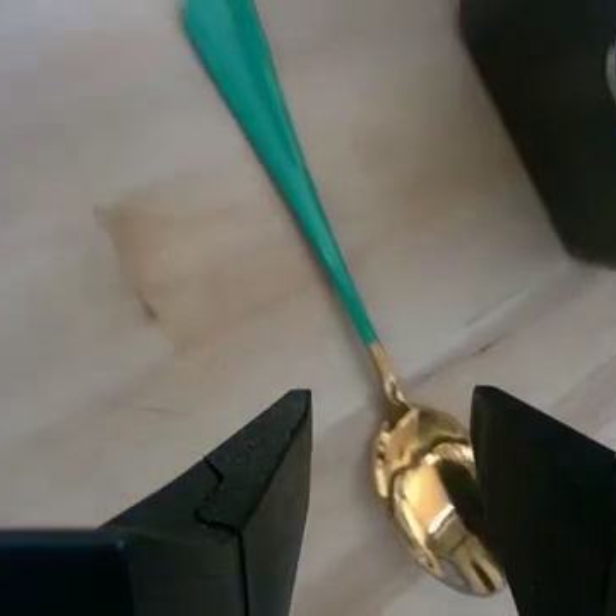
which way would the gold bowl at 421,497 have to go, left or right, to be in the middle of the frame horizontally?
1. left 2. right

1.

Relative to the green handle at 288,154, is the gripper on the left side?
1. No 2. Yes

1.

When the gold bowl at 421,497 is moved to the green handle at 288,154, is the motion up or down in the image?
1. down 2. up

2.

Assess: does a 100 mm forward motion of the gripper take the fingertips past the green handle at 288,154?
1. Yes 2. No

1.

